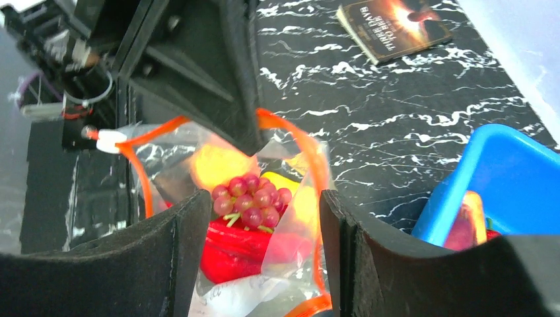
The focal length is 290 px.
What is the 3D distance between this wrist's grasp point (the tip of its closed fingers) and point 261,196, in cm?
11.6

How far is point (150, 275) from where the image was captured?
7.4cm

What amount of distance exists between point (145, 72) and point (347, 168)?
1.093 feet

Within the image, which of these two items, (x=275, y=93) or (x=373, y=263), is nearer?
(x=373, y=263)

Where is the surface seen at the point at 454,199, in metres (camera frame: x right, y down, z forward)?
(0.175, 0.038, 0.286)

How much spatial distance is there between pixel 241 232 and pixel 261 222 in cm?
2.1

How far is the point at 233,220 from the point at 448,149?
0.386 meters

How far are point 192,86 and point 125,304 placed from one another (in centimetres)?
11.5

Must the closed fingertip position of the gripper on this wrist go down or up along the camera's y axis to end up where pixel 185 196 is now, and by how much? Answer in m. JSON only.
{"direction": "down", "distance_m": 0.029}

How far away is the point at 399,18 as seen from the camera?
0.582 metres

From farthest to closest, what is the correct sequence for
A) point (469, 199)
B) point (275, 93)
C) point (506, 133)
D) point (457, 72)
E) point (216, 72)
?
point (457, 72) → point (275, 93) → point (469, 199) → point (506, 133) → point (216, 72)

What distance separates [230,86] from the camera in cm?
14.8

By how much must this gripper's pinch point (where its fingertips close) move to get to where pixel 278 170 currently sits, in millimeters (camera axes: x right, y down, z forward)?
(5, -5, 264)

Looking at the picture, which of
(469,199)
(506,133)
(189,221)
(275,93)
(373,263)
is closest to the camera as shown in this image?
(373,263)

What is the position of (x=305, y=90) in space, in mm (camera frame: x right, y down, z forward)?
(42, -120, 484)

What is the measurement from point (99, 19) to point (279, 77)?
385mm

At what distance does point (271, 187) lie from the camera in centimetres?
27.7

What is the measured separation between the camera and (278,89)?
478 millimetres

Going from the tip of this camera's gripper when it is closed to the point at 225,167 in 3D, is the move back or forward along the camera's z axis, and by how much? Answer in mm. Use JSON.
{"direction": "forward", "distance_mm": 148}

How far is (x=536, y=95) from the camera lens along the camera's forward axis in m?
0.544

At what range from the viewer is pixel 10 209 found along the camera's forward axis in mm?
346

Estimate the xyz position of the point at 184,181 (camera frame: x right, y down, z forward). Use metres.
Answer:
(-0.130, 0.028, 0.388)

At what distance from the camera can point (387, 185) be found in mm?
425

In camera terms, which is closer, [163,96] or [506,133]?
[163,96]

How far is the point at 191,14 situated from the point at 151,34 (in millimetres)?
21

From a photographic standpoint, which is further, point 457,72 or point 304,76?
point 457,72

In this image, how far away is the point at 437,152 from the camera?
0.463m
